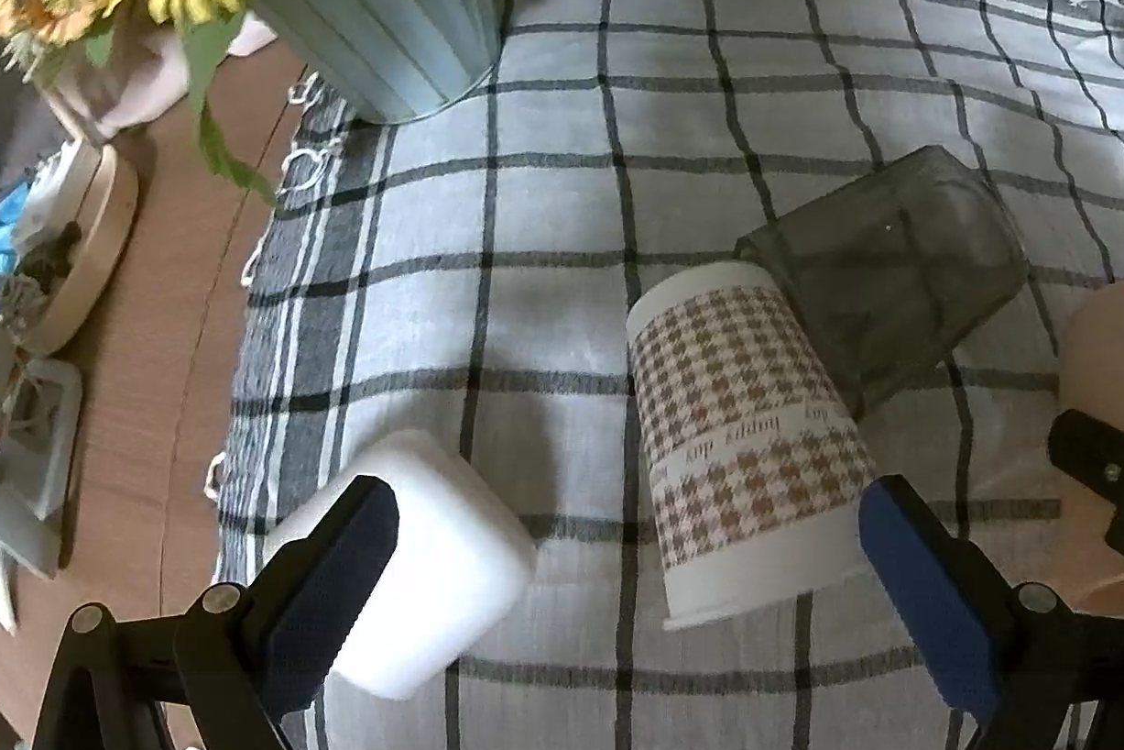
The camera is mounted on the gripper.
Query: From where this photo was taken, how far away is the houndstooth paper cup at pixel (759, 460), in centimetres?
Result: About 12.5 cm from the camera.
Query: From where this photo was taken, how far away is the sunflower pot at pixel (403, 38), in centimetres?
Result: About 21.9 cm from the camera.
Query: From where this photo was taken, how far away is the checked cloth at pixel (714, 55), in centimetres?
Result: About 26.8 cm from the camera.
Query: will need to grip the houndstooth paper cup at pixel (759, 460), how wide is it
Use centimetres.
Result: I'd estimate 5.6 cm.
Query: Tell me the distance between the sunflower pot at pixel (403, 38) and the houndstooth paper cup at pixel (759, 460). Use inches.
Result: Somewhere around 9.0 in.
